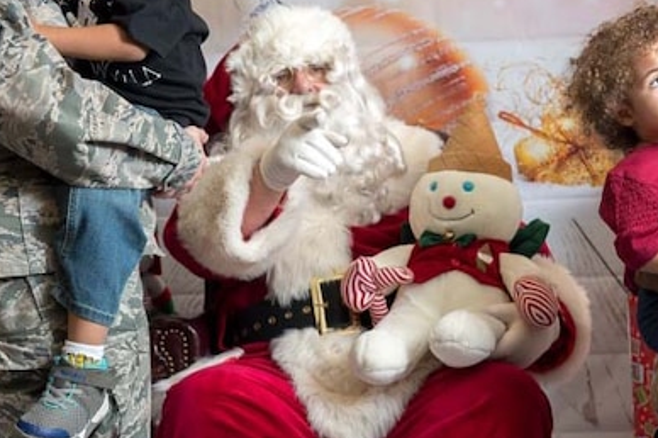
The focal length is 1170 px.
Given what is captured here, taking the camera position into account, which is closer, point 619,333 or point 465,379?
point 465,379

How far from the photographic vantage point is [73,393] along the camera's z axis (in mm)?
1883

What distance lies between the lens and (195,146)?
2.04 metres

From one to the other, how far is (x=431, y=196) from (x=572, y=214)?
3.05 ft

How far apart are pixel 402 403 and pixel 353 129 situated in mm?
602

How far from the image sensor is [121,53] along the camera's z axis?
205 centimetres

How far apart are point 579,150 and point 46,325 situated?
5.99 feet

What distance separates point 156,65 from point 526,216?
1.51 meters

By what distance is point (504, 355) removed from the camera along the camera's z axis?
2.32 meters

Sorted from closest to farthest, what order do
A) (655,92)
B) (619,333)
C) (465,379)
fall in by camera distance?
(655,92), (465,379), (619,333)

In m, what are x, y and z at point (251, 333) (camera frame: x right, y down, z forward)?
(-0.16, 0.25, 2.52)

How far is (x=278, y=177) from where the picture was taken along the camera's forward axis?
7.40 feet

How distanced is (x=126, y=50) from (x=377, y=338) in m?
0.73

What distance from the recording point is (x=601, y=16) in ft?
10.7

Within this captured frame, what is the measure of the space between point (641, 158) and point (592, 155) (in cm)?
150

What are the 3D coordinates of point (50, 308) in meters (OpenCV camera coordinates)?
(-0.45, 0.14, 1.92)

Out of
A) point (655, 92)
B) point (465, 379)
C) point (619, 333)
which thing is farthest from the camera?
point (619, 333)

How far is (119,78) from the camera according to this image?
210 centimetres

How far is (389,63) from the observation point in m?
3.31

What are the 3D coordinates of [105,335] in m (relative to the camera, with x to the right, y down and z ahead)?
(-0.36, 0.19, 1.93)

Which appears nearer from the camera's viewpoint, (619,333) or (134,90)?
(134,90)

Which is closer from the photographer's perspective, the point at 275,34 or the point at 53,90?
the point at 53,90

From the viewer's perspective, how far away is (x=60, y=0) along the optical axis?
2.26 metres
